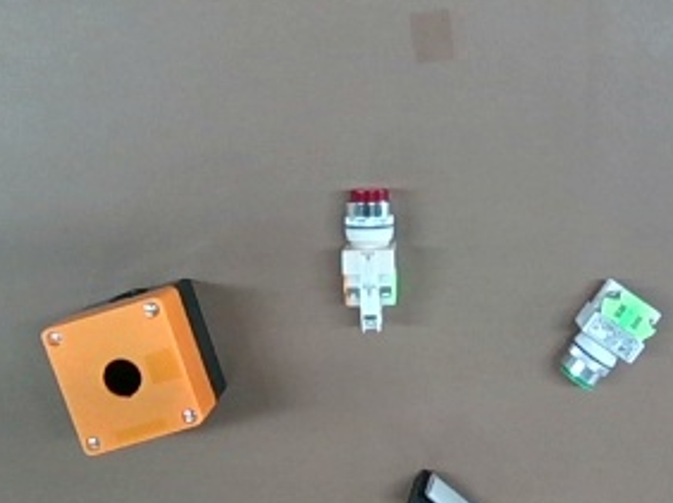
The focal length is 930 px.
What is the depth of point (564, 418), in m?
0.586
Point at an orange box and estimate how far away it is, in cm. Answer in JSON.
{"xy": [134, 361], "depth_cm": 51.4}
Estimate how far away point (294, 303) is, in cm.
57.4
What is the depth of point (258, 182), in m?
0.563
